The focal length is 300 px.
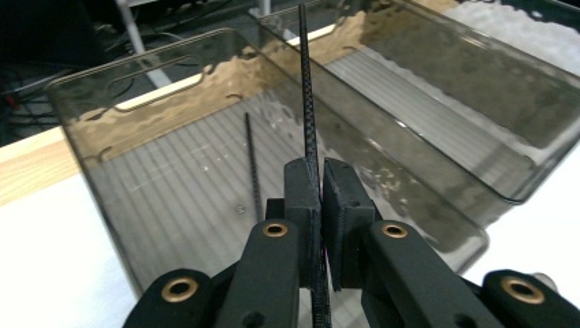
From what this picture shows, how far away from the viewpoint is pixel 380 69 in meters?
0.374

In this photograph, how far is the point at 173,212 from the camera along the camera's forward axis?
239 mm

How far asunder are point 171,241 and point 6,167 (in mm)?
175

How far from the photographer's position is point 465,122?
0.319m

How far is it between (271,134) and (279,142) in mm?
14

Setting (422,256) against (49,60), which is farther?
(49,60)

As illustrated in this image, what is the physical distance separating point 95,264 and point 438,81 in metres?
0.374

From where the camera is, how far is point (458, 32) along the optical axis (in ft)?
0.969

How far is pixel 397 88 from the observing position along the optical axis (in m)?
0.352

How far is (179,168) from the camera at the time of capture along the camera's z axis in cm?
26.5

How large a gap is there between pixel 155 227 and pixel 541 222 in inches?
12.52

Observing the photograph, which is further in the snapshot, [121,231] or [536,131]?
[536,131]

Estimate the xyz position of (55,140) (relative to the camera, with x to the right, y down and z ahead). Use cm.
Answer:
(-22.6, -2.3, 28.3)

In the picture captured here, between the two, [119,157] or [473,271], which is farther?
[119,157]

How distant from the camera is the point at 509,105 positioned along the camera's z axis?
293 millimetres

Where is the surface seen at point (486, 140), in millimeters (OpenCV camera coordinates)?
(202, -25, 304)

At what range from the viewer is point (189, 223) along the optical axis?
9.17 inches
